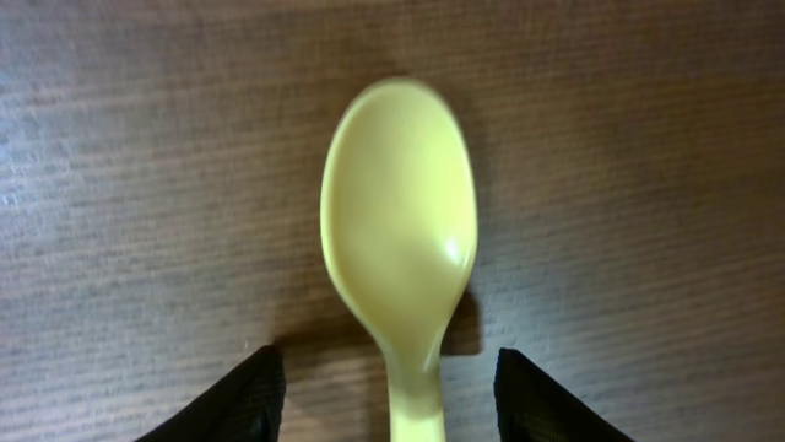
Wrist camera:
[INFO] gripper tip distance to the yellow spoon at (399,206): 4.0 cm
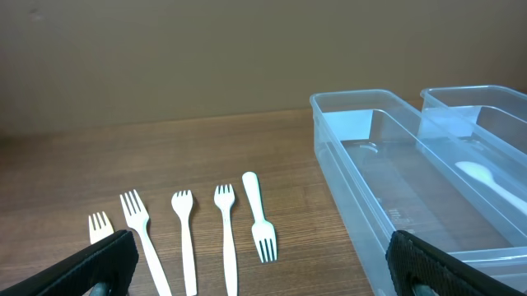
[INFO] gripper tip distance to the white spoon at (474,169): 34.7 cm
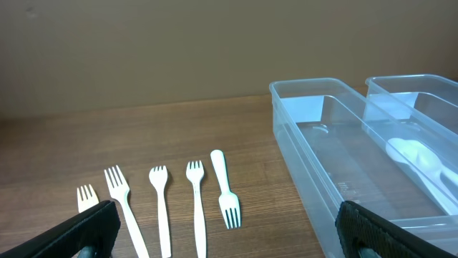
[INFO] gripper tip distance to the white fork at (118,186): 31.7 cm
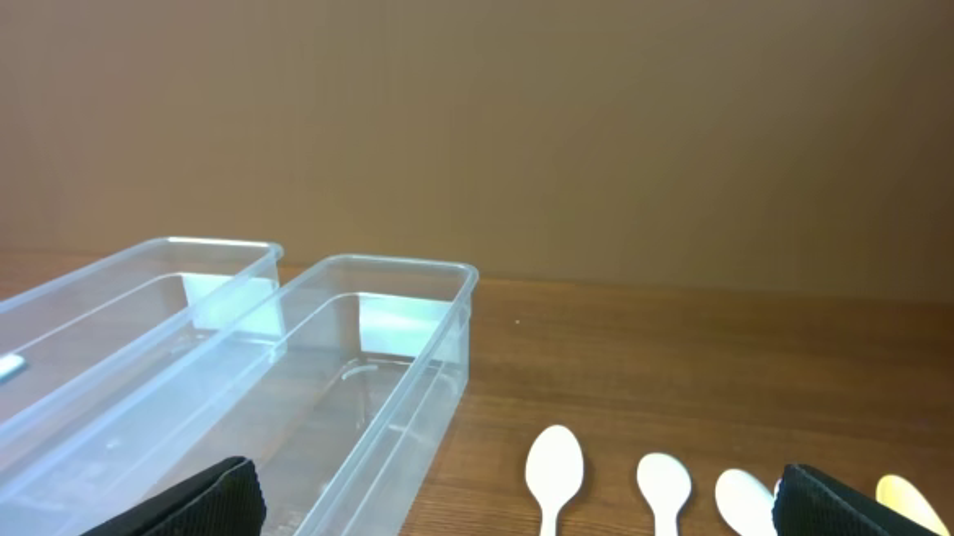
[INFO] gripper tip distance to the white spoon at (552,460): 26.4 cm
